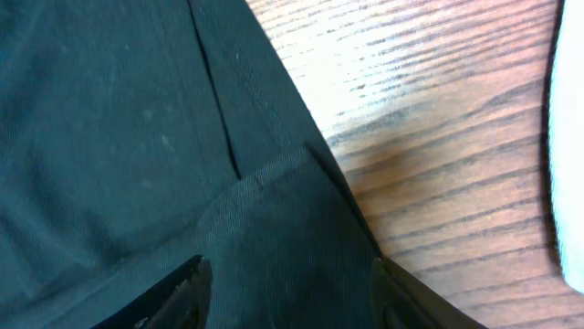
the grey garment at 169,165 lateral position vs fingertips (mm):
left by 59
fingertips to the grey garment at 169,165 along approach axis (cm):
5.9
